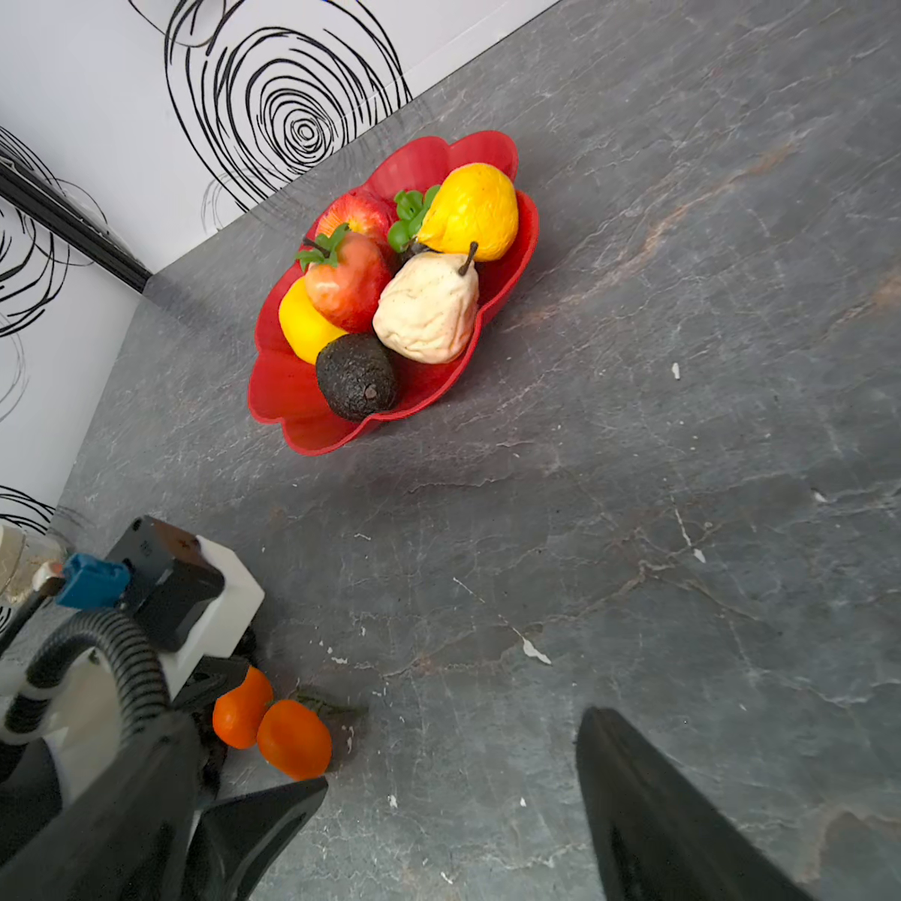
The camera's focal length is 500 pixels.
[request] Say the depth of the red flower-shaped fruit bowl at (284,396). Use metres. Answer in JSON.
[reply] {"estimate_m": 0.40}
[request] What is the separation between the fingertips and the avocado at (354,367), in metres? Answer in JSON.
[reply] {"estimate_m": 0.25}
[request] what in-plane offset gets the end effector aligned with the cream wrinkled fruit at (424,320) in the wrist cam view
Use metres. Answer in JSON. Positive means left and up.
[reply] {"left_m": -0.03, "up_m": 0.01}
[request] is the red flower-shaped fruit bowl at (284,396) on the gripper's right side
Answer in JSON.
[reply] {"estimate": false}
